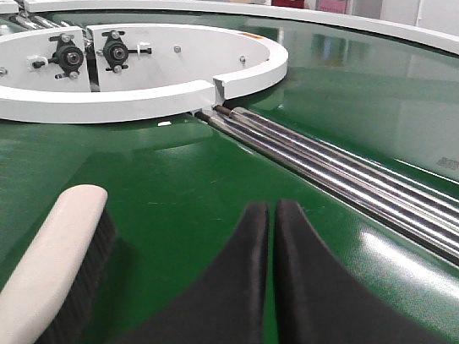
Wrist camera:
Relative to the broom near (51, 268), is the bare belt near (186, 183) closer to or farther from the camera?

farther

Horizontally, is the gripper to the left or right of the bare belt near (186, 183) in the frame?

right

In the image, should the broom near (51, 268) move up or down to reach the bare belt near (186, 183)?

up

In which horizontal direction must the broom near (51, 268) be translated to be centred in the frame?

right

